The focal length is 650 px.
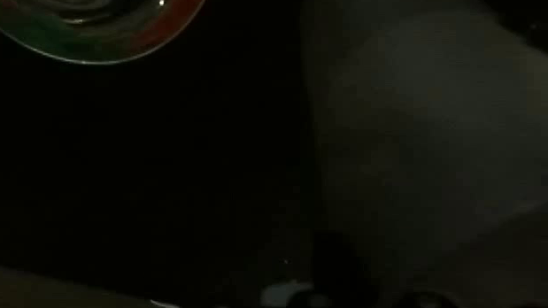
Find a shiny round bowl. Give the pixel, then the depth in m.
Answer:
(82, 35), 0.296 m

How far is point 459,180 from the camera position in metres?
0.13

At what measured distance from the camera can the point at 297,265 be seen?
0.43 metres

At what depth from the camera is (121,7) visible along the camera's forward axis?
299 mm

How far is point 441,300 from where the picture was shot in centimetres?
13.1

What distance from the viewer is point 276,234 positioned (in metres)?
0.42

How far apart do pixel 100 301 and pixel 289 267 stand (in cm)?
13.4

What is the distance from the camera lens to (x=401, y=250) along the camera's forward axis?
0.13 meters

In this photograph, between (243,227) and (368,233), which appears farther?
(243,227)

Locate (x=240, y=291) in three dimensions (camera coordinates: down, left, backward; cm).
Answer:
(9.5, 2.3, -44.3)

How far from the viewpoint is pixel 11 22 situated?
0.29 metres

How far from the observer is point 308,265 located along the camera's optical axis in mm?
430

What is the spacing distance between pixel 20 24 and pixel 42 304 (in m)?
0.21

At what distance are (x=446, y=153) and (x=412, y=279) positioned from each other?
29mm

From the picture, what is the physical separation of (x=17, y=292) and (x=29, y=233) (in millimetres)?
44

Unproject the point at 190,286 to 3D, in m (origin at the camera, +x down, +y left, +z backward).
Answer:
(0.092, 0.058, -0.441)
